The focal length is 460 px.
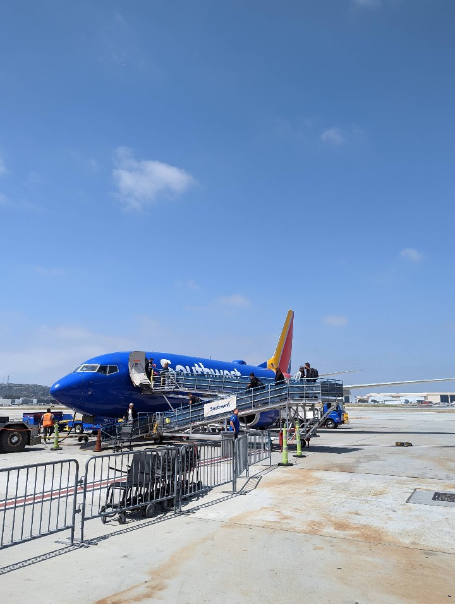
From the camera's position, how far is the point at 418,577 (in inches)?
236

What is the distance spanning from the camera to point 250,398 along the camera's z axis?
2273cm

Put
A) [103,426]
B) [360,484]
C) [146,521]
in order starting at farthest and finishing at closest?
[103,426] > [360,484] > [146,521]

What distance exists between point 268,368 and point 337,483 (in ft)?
107

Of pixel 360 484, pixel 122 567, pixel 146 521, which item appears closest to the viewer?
pixel 122 567

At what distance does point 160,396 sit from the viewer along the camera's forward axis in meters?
25.0

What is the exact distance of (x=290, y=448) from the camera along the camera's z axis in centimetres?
2126

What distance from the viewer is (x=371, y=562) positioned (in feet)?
21.4

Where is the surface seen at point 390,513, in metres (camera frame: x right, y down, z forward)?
(3.29, 4.30, 9.28)

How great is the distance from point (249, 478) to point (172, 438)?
522 inches

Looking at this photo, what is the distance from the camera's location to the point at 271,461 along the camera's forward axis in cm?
1658

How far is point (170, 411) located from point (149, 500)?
1602cm

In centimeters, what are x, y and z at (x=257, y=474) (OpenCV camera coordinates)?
(91, 526, 1393)

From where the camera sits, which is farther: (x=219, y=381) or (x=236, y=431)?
(x=219, y=381)

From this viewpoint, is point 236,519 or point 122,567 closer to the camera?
point 122,567

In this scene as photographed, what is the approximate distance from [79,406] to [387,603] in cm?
1936

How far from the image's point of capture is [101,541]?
7392mm

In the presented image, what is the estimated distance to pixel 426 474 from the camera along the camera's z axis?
14.0 metres

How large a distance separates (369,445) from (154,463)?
16.7m

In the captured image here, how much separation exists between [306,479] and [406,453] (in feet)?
27.8

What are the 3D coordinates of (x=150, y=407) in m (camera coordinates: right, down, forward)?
(-4.20, 5.79, 25.01)

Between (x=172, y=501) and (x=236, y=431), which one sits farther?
(x=236, y=431)

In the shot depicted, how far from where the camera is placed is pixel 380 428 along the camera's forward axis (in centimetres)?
3856
